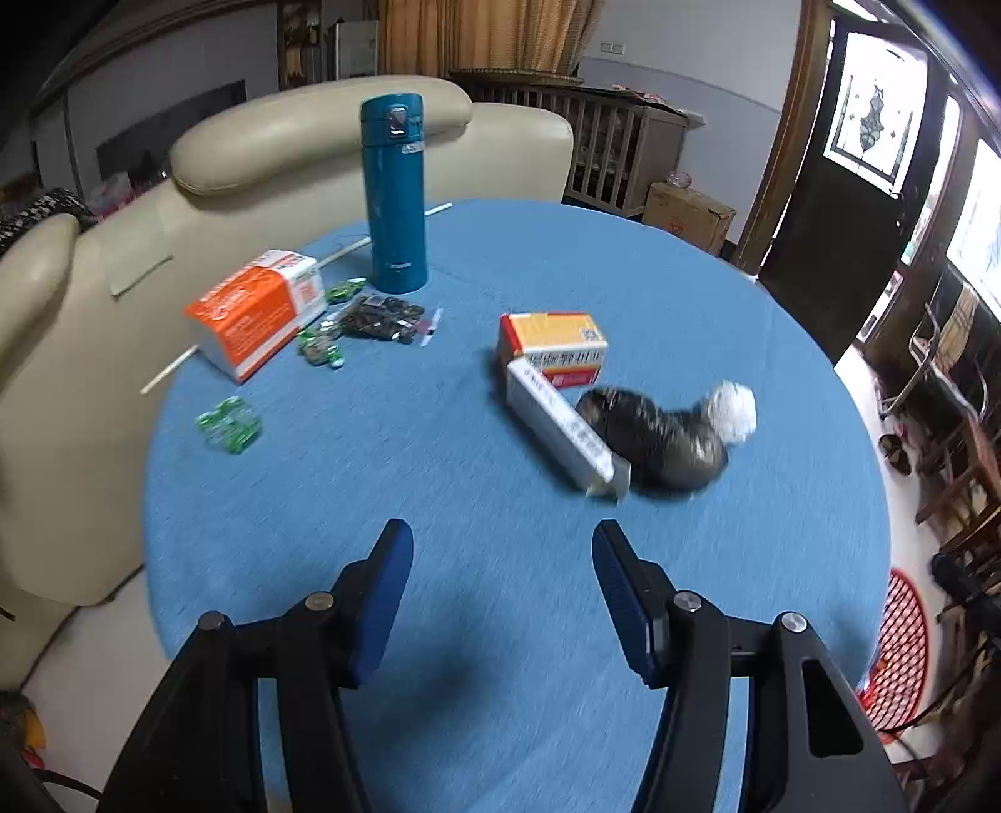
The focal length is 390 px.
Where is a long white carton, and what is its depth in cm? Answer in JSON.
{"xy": [564, 432], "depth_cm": 24.7}
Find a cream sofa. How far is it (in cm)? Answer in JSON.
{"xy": [301, 138], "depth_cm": 35.7}
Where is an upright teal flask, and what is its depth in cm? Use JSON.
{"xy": [395, 194], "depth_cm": 31.5}
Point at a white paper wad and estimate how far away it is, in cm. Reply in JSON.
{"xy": [732, 410], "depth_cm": 27.8}
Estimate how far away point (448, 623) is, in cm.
20.6
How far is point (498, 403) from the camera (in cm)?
31.4
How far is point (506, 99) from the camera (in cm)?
166.8
